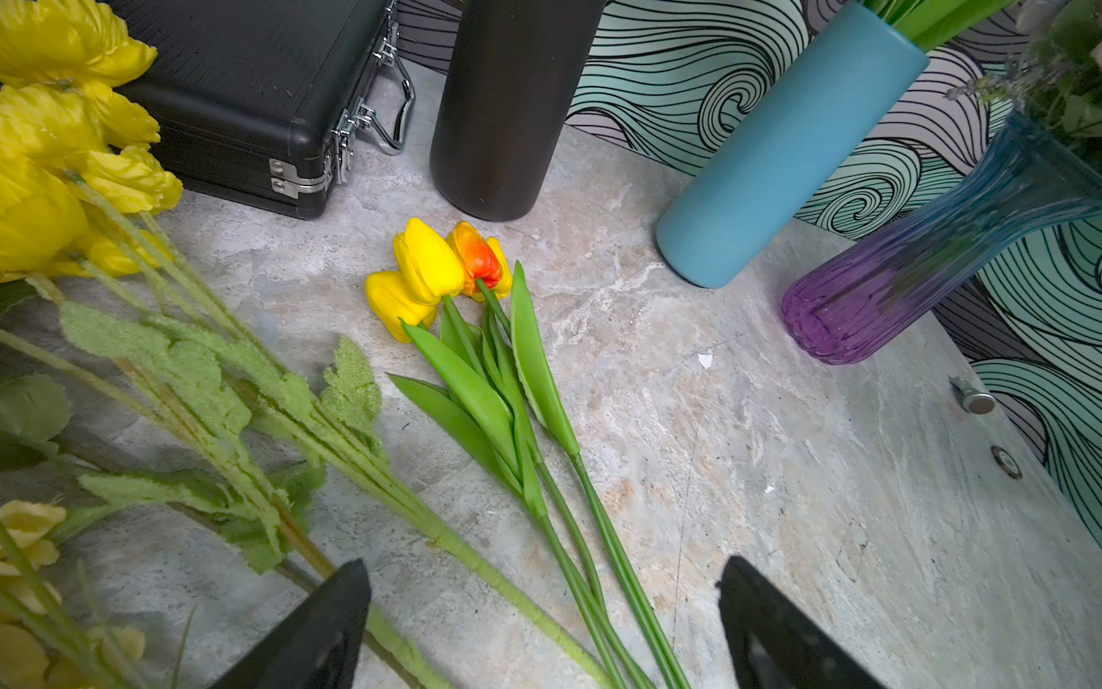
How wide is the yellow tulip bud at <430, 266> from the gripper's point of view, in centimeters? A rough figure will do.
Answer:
about 3 centimeters
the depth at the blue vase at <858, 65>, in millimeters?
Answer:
about 268 millimeters
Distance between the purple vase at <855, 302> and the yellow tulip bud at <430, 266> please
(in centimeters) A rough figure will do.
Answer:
about 42 centimeters
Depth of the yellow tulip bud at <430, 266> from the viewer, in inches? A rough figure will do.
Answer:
about 9 inches
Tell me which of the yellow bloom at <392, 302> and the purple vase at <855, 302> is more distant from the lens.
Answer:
the purple vase
